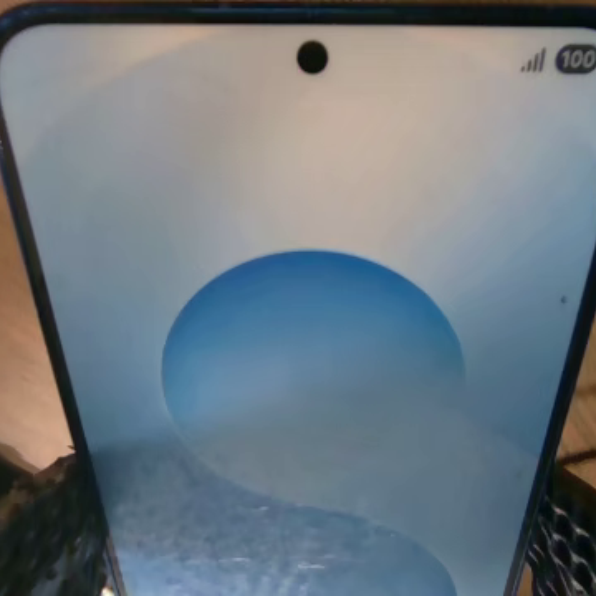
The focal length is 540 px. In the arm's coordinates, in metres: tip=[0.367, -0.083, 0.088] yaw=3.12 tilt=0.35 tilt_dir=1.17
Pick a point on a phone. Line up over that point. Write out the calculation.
Phone: pixel (318, 181)
Going straight down, the gripper lands at: (320, 489)
Gap right in the image ≈ -0.002 m
Gap up in the image ≈ 0.054 m
Image right, in the arm's axes = (cos(yaw), sin(yaw)) = (cos(3.12), sin(3.12)) = (-1.000, 0.022)
Image up, in the arm's axes = (-sin(yaw), cos(yaw)) = (-0.022, -1.000)
Move = gap right × image right + gap up × image up = -0.002 × (-1.000, 0.022) + 0.054 × (-0.022, -1.000) = (0.001, -0.054) m
New position = tip + move = (0.367, -0.083) + (0.001, -0.054) = (0.368, -0.137) m
Distance to move = √(0.001² + (-0.054)²) = 0.054 m
Lined up to begin with (within 0.02 m)? 0.054 ≥ 0.02, so no
